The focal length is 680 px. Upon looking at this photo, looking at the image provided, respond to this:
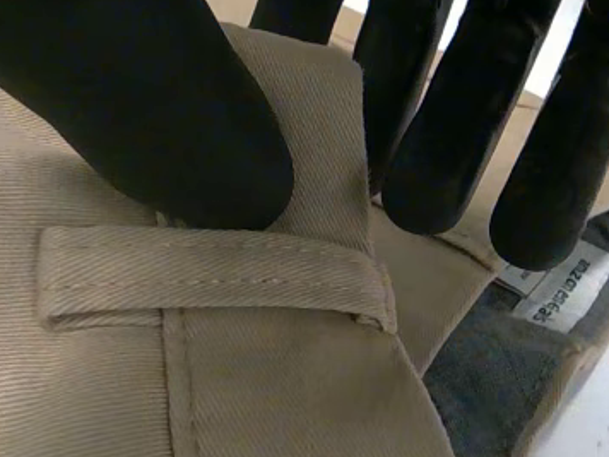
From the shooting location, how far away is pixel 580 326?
0.661ft

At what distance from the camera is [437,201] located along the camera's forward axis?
0.12 meters

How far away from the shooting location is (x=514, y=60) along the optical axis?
0.12 m

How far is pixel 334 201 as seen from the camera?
4.19 inches

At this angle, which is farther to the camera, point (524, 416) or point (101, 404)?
point (524, 416)

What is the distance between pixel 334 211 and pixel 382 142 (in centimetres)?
3.8

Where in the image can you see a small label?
(558, 273)

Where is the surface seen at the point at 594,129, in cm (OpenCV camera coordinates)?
(4.9, -1.7, 11.3)

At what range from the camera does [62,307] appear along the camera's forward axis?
3.51 inches

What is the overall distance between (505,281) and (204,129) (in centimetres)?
15.4

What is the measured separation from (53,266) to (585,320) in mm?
166

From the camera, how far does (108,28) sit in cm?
6.8

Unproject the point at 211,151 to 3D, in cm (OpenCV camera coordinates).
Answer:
(-1.1, -1.0, 8.4)

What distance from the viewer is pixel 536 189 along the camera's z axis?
0.12m

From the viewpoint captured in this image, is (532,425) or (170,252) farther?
(532,425)

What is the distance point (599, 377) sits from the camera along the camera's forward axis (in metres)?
0.19

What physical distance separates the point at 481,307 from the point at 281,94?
0.12 metres

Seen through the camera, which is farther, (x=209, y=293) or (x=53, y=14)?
(x=209, y=293)
